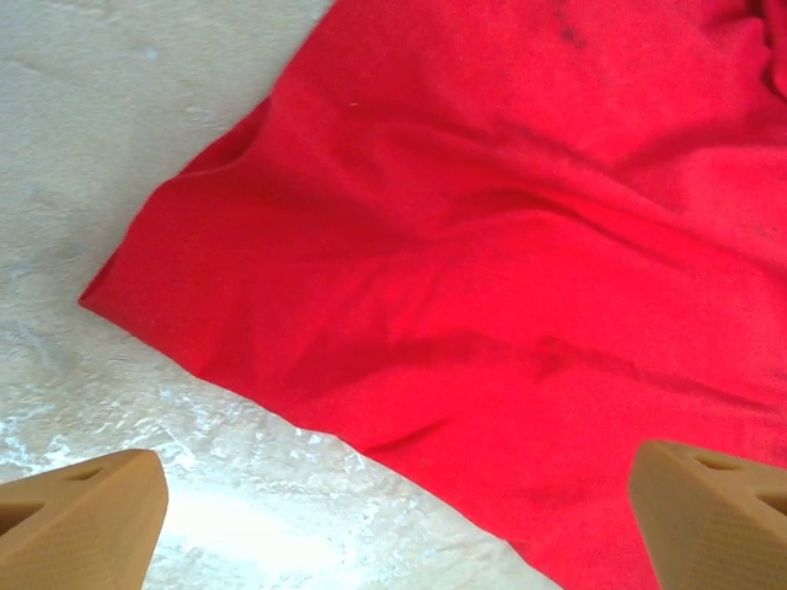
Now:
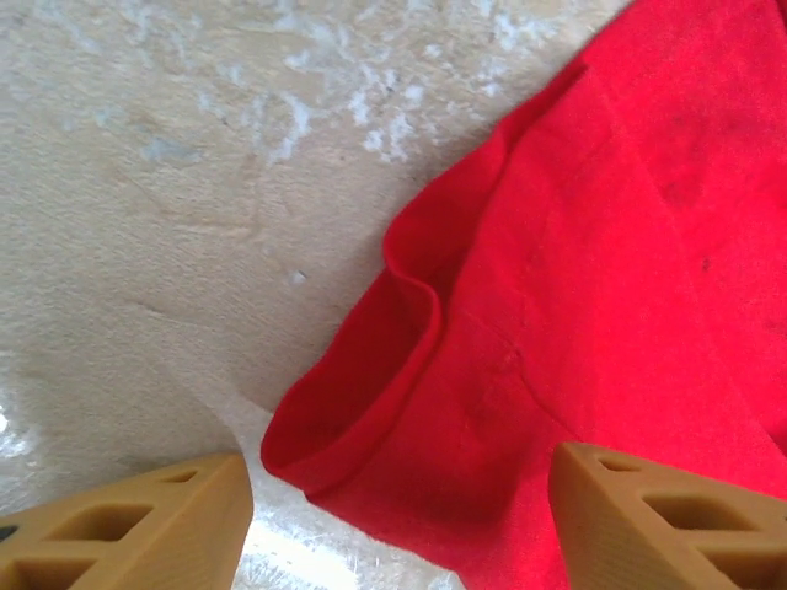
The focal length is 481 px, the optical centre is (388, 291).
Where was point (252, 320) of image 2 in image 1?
[117, 85]
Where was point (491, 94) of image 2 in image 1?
out of view
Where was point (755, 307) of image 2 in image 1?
[569, 116]
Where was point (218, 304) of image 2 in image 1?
[86, 69]
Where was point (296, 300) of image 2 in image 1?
[152, 72]
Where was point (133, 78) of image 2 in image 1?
out of view
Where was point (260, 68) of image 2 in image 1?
out of view
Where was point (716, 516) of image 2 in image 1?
on the gripper
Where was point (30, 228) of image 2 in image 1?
out of view
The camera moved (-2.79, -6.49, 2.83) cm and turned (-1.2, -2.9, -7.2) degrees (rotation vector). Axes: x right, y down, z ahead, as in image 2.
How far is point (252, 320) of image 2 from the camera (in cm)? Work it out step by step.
Match in image 1: (117, 85)
Lens distortion: small
With the camera's turn undone = (117, 85) rotated by (1.2, 2.9, 7.2) degrees = (173, 48)
Shift in y = 48 - 320 = -272 px
Pixels from centre = 48 - 291 = -243 px
Depth = (focal length * move down - pixels from centre * move ahead) / shift = (481 * (-6.49) - (-243) * 2.83) / (-272) = (-3121.69 - (-687.69)) / (-272) = -2434 / (-272) = 8.9 cm
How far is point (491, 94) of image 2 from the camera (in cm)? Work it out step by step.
Match in image 1: out of view, so can't triangulate
Depth by eye ~ 9.9 cm
